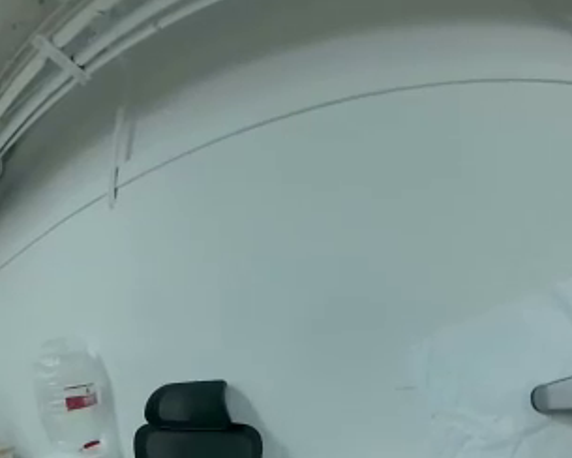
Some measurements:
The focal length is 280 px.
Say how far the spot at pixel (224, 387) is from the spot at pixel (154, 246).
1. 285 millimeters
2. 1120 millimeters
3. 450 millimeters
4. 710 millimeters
4. 710 millimeters
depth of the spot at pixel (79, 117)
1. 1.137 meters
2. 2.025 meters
2. 2.025 meters
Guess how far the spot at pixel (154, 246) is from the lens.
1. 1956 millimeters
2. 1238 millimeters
2. 1238 millimeters
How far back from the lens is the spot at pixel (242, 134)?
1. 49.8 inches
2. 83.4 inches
1. 49.8 inches
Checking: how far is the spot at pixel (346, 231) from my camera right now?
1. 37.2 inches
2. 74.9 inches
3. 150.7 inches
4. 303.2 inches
1. 37.2 inches
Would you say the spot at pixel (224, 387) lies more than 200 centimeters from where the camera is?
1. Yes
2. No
2. No
